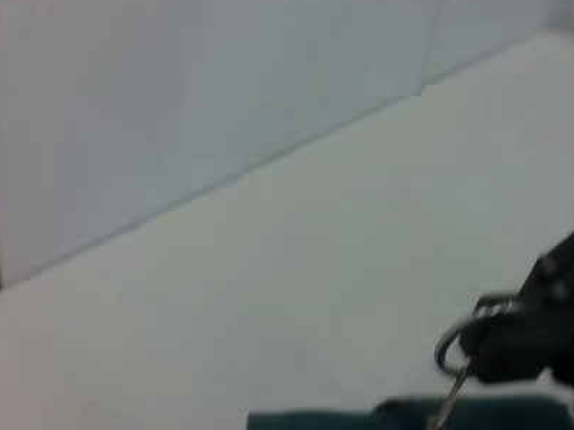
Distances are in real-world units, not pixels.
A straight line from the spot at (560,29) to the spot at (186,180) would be 480 mm long.
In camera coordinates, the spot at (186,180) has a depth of 569 mm.
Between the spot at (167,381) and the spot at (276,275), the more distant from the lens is the spot at (276,275).
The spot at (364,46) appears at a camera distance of 634 mm.
